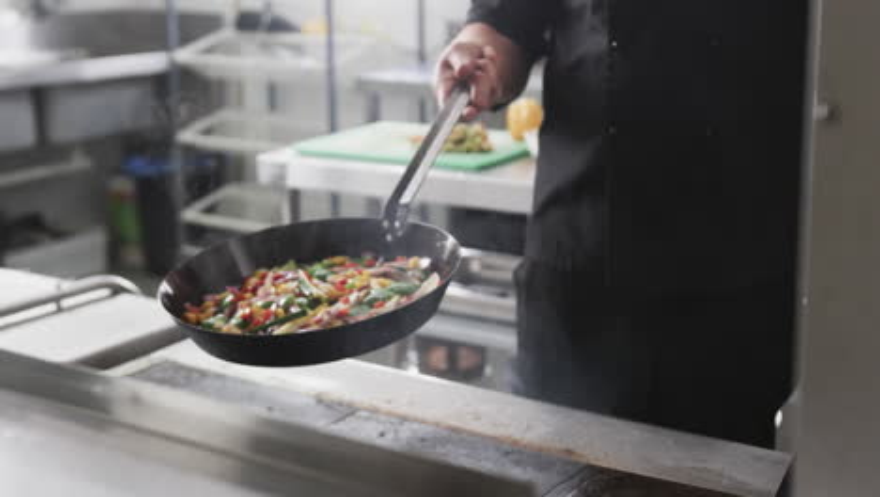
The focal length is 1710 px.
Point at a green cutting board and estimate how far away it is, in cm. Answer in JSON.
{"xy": [405, 147], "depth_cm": 293.2}
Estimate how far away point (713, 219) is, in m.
1.978
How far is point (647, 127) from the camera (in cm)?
197.0
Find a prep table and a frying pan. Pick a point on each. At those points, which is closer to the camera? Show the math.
Prep table: at (386, 176), depth ≈ 286.3 cm
Frying pan: at (316, 249), depth ≈ 178.4 cm
Comparison: 178.4 < 286.3
Closer: frying pan
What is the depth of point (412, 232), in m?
1.766
